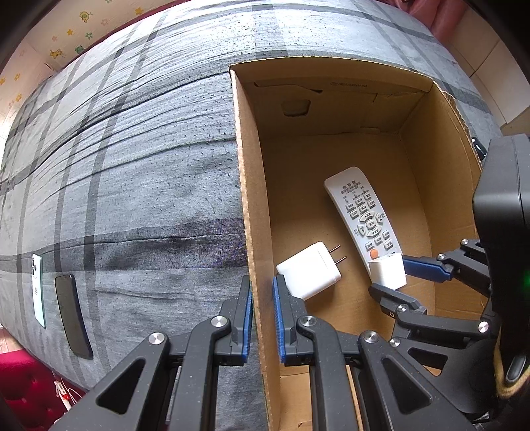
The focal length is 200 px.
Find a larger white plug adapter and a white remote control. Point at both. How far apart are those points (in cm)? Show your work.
Larger white plug adapter: at (310, 271), depth: about 17.7 cm
White remote control: at (361, 211), depth: about 18.5 cm
Difference in the image plane: about 7.8 cm
Depth difference = 18.5 - 17.7 = 0.8 cm
Total distance = sqrt(difference in the image plane^2 + depth difference^2) = sqrt(7.8^2 + 0.8^2) = 7.8 cm
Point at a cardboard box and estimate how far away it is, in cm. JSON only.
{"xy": [311, 118], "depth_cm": 19.7}
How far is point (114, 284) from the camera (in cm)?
21.7
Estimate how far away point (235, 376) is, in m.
0.183
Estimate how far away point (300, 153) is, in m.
0.220
